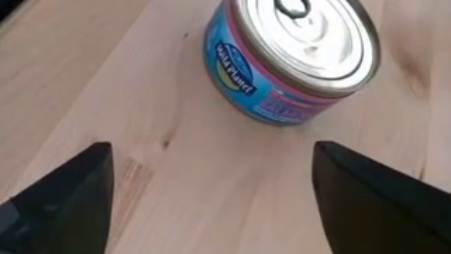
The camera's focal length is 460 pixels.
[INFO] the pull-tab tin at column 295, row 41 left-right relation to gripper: Right.
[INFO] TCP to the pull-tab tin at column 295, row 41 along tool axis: 4.7 in.
